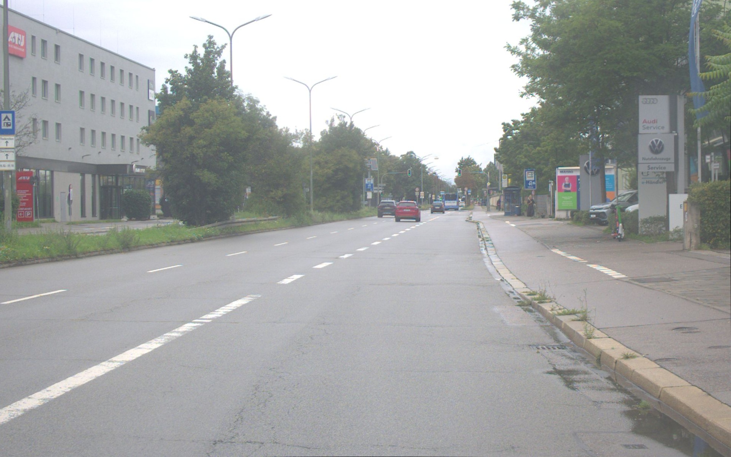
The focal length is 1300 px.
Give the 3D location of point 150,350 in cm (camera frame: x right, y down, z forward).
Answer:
(-240, 142, 1473)

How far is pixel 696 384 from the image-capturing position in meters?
11.1

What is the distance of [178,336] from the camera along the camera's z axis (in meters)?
16.4

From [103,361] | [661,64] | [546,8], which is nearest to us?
[103,361]

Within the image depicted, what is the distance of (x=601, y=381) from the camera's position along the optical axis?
41.3 feet

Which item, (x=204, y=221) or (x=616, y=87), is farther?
(x=204, y=221)

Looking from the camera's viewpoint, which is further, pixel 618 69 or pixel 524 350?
pixel 618 69

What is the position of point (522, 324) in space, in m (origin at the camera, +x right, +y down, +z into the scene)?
(2.26, 1.42, 18.48)

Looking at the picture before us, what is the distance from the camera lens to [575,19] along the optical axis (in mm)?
44071

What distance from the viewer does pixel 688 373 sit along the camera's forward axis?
1187 cm

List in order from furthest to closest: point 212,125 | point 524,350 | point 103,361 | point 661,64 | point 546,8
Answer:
1. point 212,125
2. point 546,8
3. point 661,64
4. point 524,350
5. point 103,361

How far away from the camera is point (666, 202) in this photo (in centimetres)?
4634

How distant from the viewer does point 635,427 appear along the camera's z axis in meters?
9.81

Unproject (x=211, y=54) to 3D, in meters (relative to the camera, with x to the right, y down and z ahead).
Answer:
(-6.50, -7.23, 56.05)

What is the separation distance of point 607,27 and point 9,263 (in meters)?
20.6

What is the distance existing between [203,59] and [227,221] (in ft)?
23.0

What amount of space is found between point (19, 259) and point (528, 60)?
2577cm

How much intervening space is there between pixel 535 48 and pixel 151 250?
1924cm

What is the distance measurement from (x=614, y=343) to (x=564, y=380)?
8.09 ft

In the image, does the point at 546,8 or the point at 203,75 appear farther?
the point at 203,75

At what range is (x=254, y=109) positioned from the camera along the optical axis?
56002 mm

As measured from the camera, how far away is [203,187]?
53.9 meters

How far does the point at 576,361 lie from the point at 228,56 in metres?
43.0
